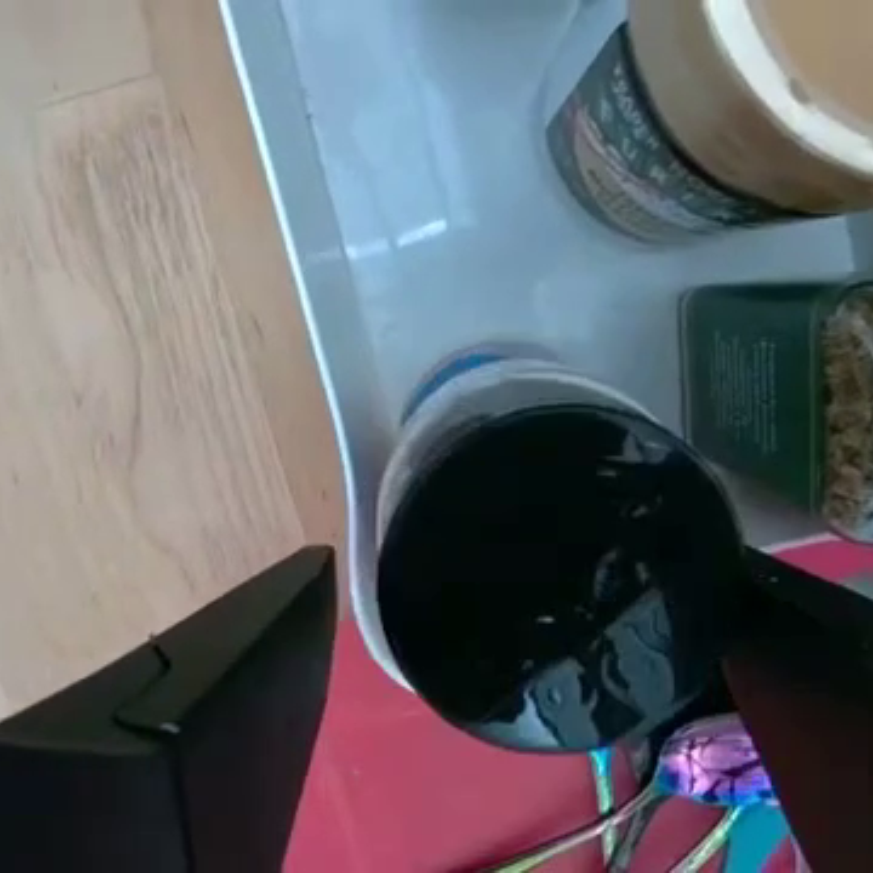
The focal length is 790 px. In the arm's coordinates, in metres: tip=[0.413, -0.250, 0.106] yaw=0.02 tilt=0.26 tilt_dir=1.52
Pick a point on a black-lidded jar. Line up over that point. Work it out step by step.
Black-lidded jar: pixel (551, 571)
Going straight down, the gripper lands at: (519, 576)
Offset right in the picture ≈ 0.002 m
Offset up in the picture ≈ 0.005 m
Picture right, in the arm's axes = (cos(yaw), sin(yaw)) = (cos(0.02), sin(0.02)) = (1.000, 0.020)
Picture up, in the arm's axes = (-sin(yaw), cos(yaw)) = (-0.020, 1.000)
Move = offset right · picture right + offset up · picture up = 0.002 · (1.000, 0.020) + 0.005 · (-0.020, 1.000) = (0.002, 0.005) m
New position = tip + move = (0.413, -0.250) + (0.002, 0.005) = (0.415, -0.245) m
Length of the move = √(0.002² + 0.005²) = 0.005 m
Lined up before moving (within 0.02 m)? 0.005 < 0.02, so yes
